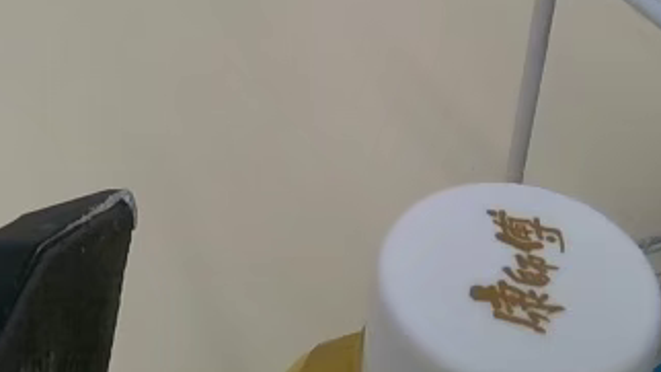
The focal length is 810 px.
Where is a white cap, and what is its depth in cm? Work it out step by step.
Pixel: (514, 327)
Endpoints: (372, 309), (651, 365)
Apparent span = √((651 − 372)² + (365 − 309)²) = 285 px
Physical span ≈ 2.8 cm
Depth = focal length × physical span / apparent span = 810 × 2.8 / 285 = 8.0 cm
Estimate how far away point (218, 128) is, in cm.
35.0
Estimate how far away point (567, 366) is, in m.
0.075
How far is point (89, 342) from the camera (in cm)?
8.3
